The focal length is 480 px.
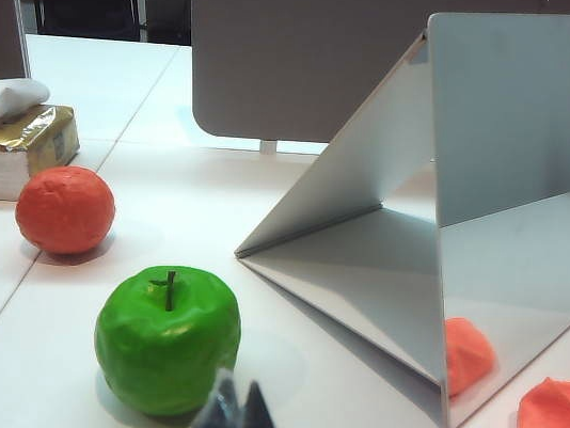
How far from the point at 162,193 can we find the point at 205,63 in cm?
17.8

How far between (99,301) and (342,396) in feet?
0.617

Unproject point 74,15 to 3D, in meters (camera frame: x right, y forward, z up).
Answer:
(-1.202, 2.765, 1.134)

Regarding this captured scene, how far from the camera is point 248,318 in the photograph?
1.176ft

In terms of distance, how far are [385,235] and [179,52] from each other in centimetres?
89.4

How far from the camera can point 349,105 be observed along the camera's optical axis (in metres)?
0.627

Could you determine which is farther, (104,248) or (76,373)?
(104,248)

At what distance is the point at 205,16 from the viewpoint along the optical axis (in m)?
0.562

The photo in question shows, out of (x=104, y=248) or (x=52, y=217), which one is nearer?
(x=52, y=217)

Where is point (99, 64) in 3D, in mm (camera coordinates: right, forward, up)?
(-383, 1003, 309)

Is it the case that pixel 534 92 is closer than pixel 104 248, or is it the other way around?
pixel 534 92

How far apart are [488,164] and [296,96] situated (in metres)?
0.377

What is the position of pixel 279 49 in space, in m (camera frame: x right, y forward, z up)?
(-0.007, 0.586, 0.200)

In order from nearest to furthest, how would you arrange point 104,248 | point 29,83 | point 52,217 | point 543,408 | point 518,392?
point 543,408, point 518,392, point 52,217, point 104,248, point 29,83

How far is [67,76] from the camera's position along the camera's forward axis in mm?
904

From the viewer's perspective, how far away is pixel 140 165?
58.4cm

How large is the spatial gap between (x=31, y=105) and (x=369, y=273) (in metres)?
0.411

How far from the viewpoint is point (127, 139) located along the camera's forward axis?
655 mm

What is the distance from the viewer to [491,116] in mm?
271

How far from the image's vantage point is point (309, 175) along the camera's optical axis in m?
0.347

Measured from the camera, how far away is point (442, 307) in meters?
0.262

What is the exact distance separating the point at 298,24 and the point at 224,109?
13.8cm

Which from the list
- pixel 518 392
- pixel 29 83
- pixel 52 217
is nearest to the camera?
pixel 518 392
